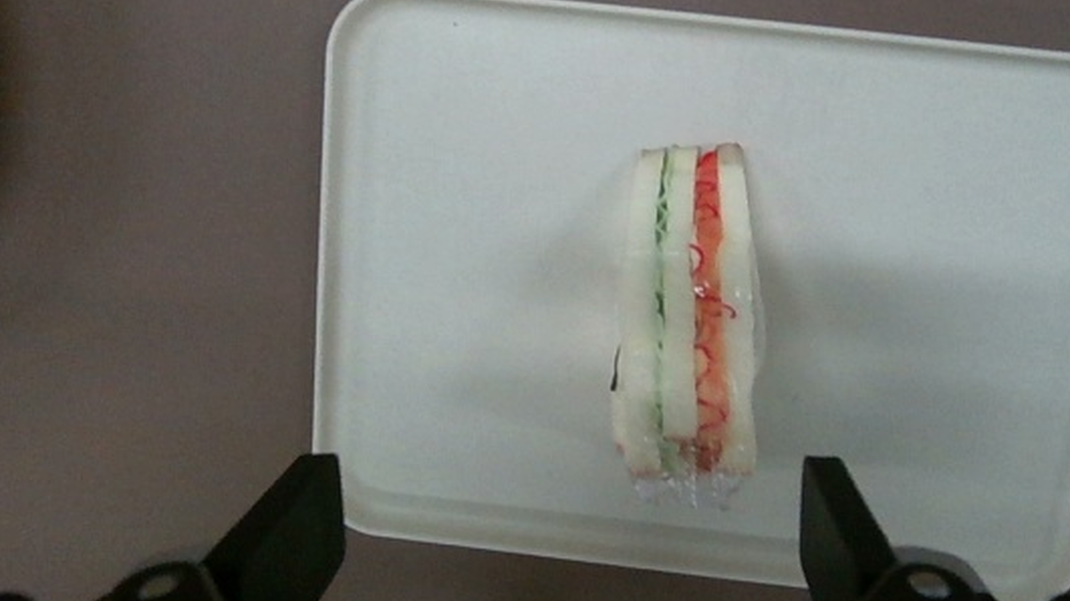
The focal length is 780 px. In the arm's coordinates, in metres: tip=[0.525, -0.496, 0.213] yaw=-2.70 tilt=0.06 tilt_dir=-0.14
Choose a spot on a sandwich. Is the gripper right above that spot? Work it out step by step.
Sandwich: at (688, 317)
Spot straight below the gripper: (623, 299)
Offset right in the picture: about 0.025 m
Offset up in the picture: about -0.005 m
Picture right, in the arm's axes = (cos(yaw), sin(yaw)) = (cos(-2.70), sin(-2.70)) = (-0.904, -0.427)
Picture up, in the arm's axes = (-sin(yaw), cos(yaw)) = (0.427, -0.904)
Move = offset right * picture right + offset up * picture up = 0.025 * (-0.904, -0.427) + (-0.005) * (0.427, -0.904) = (-0.025, -0.006) m
Target = tip + move = (0.525, -0.496) + (-0.025, -0.006) = (0.500, -0.502) m
Length of the move = sqrt((-0.025)^2 + (-0.006)^2) = 0.026 m
Lined up (within 0.02 m)? 0.026 >= 0.02, so no
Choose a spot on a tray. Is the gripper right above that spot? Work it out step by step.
Tray: at (490, 166)
Spot straight below the gripper: (623, 299)
Offset right in the picture: about -0.065 m
Offset up in the picture: about 0.049 m
Picture right, in the arm's axes = (cos(yaw), sin(yaw)) = (cos(-2.70), sin(-2.70)) = (-0.904, -0.427)
Picture up, in the arm's axes = (-sin(yaw), cos(yaw)) = (0.427, -0.904)
Move = offset right * picture right + offset up * picture up = -0.065 * (-0.904, -0.427) + 0.049 * (0.427, -0.904) = (0.080, -0.017) m
Target = tip + move = (0.525, -0.496) + (0.080, -0.017) = (0.605, -0.513) m
Length of the move = sqrt(0.080^2 + (-0.017)^2) = 0.082 m
Lined up (within 0.02 m)? 0.082 >= 0.02, so no
